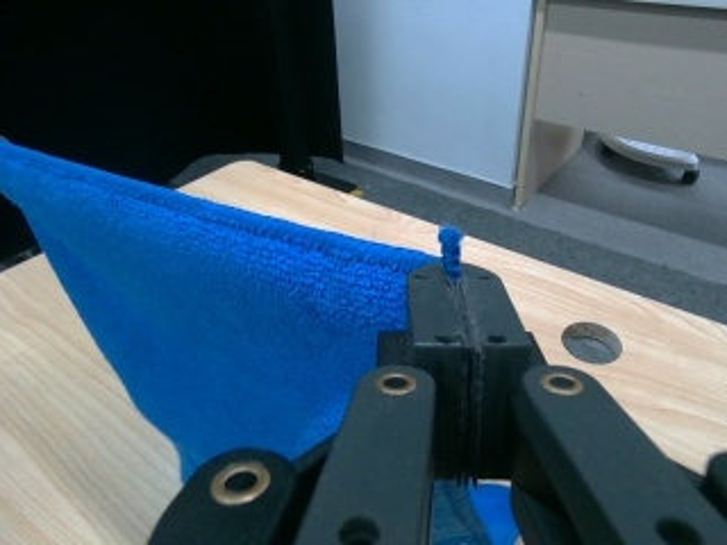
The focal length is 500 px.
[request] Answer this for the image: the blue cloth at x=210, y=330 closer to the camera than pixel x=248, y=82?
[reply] yep
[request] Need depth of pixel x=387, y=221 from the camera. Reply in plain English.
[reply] 0.585 meters, roughly.
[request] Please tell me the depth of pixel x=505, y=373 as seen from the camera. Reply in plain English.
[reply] It's about 0.075 meters away.
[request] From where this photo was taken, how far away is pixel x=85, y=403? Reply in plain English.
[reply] I'd estimate 0.408 meters.
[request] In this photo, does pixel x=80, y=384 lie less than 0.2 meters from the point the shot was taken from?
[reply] nope
